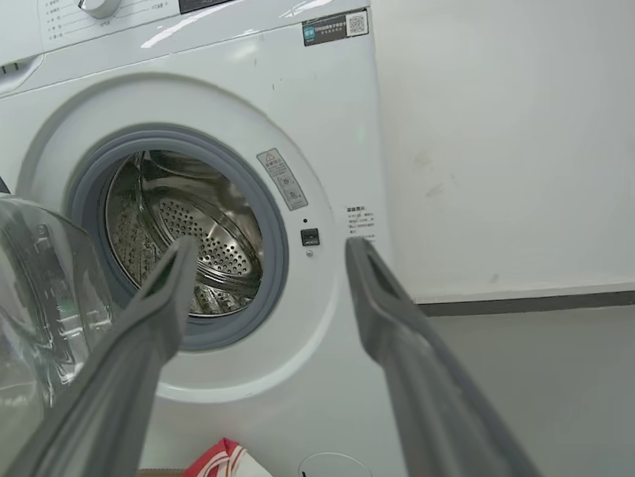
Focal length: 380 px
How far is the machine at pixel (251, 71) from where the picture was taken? 40 centimeters.
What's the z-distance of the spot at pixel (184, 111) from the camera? 44 centimeters.
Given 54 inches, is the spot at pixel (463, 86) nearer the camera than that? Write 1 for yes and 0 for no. 1
